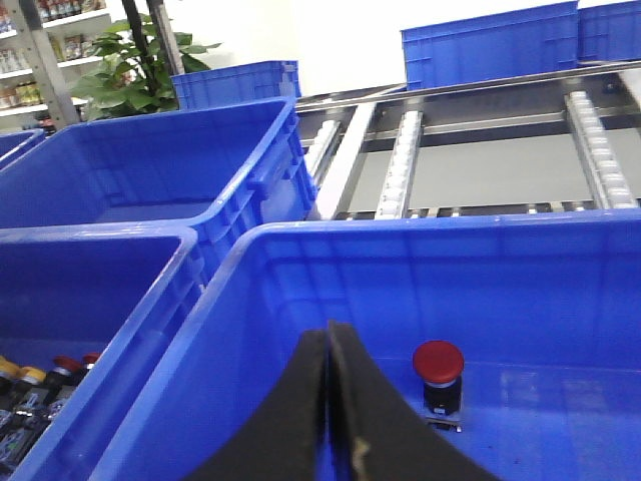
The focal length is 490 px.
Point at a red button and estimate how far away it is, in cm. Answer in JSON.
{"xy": [437, 360], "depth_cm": 38.5}
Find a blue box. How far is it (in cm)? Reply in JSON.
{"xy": [533, 40], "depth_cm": 125.6}
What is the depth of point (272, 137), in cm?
61.2
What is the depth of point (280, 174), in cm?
63.6
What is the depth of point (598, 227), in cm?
35.1
